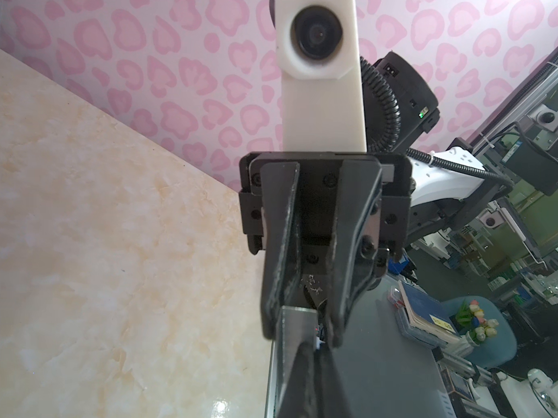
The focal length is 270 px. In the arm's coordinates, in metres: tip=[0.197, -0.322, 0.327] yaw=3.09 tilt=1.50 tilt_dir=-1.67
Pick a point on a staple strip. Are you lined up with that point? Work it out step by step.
Staple strip: pixel (299, 322)
Going straight down, the gripper lands at: (310, 360)
Error right in the image ≈ -0.010 m
Error up in the image ≈ 0.003 m
Image right, in the arm's axes = (cos(yaw), sin(yaw)) = (cos(3.09), sin(3.09)) = (-0.999, 0.052)
Image up, in the arm's axes = (-sin(yaw), cos(yaw)) = (-0.052, -0.999)
Move = error right × image right + error up × image up = -0.010 × (-0.999, 0.052) + 0.003 × (-0.052, -0.999) = (0.010, -0.004) m
New position = tip + move = (0.197, -0.322) + (0.010, -0.004) = (0.207, -0.326) m
Distance to move = √(0.010² + (-0.004)²) = 0.011 m
Lined up (within 0.02 m)? 0.011 < 0.02, so yes
